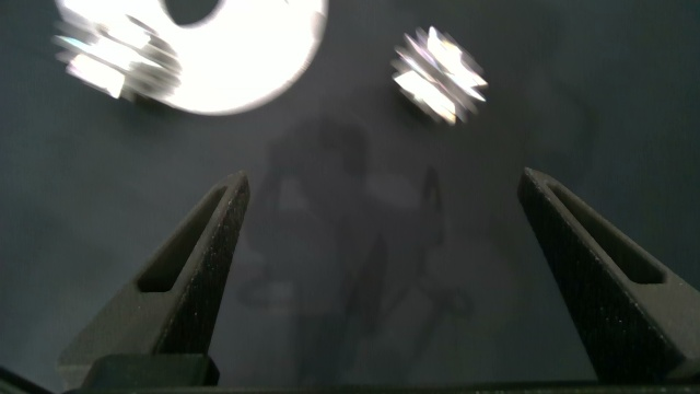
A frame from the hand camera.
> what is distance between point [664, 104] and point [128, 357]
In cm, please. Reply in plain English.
The real-world distance between point [664, 104] and point [128, 357] is approximately 31.2 centimetres.
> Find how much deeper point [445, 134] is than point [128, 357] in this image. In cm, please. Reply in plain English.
The range offset of point [445, 134] beyond point [128, 357] is 16.7 centimetres.
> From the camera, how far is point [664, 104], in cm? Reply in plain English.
In this image, the depth of point [664, 104] is roughly 23.3 centimetres.
